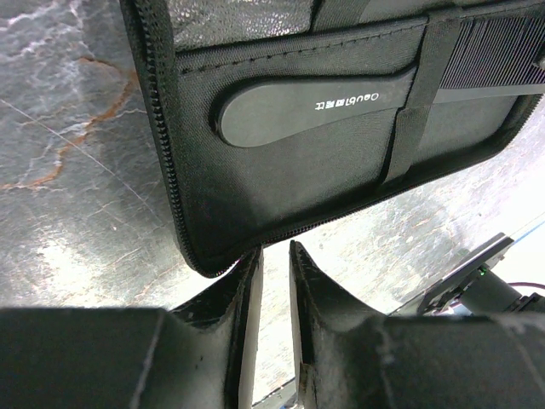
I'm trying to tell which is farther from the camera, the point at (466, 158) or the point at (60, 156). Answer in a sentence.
Of the point at (466, 158) and the point at (60, 156), the more distant from the viewpoint is the point at (466, 158).

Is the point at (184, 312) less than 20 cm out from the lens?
yes

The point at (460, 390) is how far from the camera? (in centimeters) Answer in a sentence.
The range from the camera to the point at (460, 390) is 2.9 cm.

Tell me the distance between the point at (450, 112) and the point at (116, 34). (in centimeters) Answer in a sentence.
From the point at (450, 112) to the point at (116, 34) it is 14.9 cm.

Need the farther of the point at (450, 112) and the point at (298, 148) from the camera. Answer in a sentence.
Between the point at (450, 112) and the point at (298, 148), the one lying at greater depth is the point at (450, 112).

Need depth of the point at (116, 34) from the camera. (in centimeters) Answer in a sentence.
The z-distance from the camera to the point at (116, 34) is 7.5 cm.

